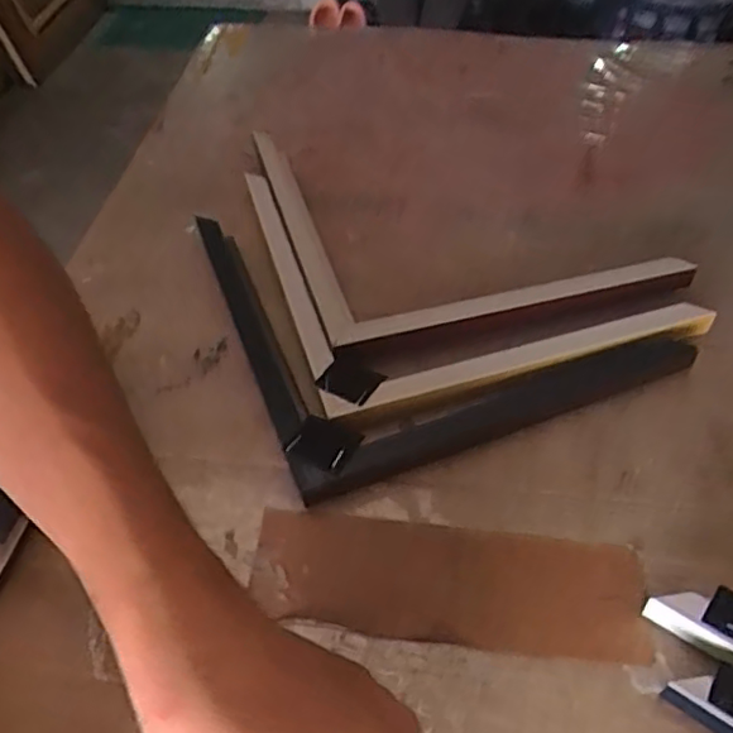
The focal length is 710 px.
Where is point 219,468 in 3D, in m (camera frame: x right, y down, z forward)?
(-0.070, 0.048, 0.335)

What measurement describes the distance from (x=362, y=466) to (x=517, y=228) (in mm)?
216

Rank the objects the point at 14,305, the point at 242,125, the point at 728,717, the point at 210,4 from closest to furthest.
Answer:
the point at 728,717 < the point at 14,305 < the point at 242,125 < the point at 210,4

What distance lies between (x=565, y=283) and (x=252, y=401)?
172 millimetres

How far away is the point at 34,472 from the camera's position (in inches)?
9.72

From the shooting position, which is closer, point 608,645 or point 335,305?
point 608,645

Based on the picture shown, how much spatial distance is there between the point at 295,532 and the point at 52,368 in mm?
123

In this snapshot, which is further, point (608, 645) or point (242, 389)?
point (242, 389)

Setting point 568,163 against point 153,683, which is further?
point 568,163

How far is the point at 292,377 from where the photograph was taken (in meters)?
0.35

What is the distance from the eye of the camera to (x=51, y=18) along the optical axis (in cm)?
240.4

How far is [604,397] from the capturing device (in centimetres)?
34.7

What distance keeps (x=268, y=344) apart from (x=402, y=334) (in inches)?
2.81

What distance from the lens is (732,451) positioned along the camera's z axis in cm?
32.4

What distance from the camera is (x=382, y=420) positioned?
0.33 m

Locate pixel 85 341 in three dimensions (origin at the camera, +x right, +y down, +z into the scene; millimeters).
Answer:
(-111, -10, 280)

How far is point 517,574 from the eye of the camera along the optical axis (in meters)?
0.29

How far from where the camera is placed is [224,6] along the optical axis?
2236 mm

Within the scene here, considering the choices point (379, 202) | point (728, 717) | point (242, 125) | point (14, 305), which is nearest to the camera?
point (728, 717)

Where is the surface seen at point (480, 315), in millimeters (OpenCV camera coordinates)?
(58, -26, 362)

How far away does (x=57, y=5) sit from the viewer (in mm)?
2330

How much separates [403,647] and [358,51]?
0.47m

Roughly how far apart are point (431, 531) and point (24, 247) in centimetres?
20.9
